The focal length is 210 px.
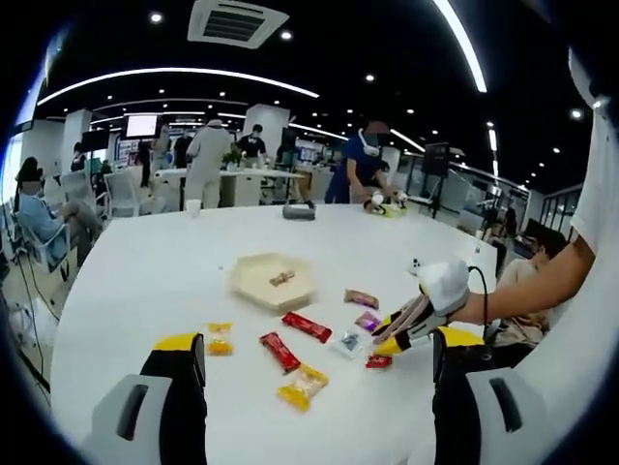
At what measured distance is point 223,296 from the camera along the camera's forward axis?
0.410 m

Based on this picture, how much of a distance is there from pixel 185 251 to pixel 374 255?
2.175 feet

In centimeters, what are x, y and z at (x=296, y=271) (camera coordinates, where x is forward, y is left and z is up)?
(55.1, 5.0, -9.1)

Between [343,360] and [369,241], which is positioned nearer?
[343,360]

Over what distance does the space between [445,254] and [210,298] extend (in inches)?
40.21

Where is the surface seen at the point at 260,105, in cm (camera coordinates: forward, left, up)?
(481.0, 154.8, 378.7)

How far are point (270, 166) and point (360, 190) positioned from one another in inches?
127.65

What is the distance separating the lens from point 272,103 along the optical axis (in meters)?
4.881

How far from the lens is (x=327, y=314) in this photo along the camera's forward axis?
42.1 centimetres

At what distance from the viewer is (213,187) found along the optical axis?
85.51 inches

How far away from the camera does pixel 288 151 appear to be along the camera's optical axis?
3862mm

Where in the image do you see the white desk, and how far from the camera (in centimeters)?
(145,281), 37.4 centimeters

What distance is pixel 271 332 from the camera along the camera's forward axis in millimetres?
338

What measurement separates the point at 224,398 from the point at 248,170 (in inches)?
131.51

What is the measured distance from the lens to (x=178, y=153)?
3604 mm

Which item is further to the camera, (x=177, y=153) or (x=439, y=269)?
(x=177, y=153)

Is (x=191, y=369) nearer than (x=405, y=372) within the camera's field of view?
Yes

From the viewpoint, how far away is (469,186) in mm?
4632
